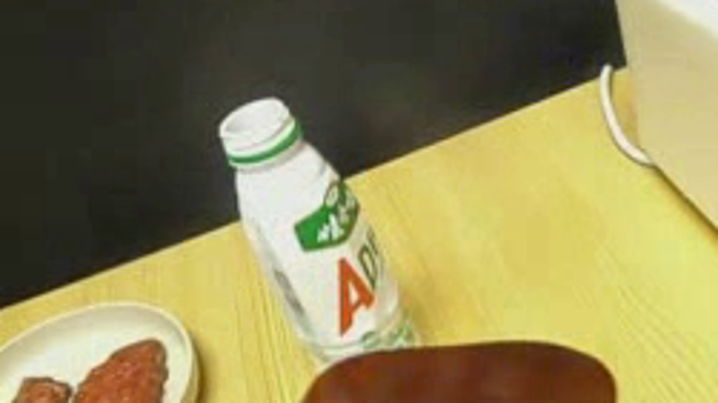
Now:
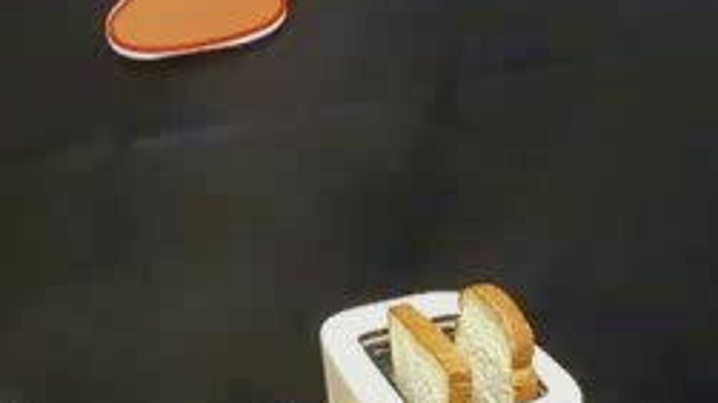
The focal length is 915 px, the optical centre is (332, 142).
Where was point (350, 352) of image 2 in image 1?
out of view
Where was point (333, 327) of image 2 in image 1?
out of view
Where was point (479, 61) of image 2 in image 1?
out of view
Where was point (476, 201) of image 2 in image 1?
out of view
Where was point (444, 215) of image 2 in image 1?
out of view
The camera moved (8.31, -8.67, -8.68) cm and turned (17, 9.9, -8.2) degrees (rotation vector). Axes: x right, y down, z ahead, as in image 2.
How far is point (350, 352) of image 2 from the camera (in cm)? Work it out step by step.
Match in image 1: out of view, so can't triangulate
Estimated depth ≈ 57.5 cm
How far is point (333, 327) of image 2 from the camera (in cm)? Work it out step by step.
Match in image 1: out of view, so can't triangulate
Estimated depth ≈ 61.7 cm
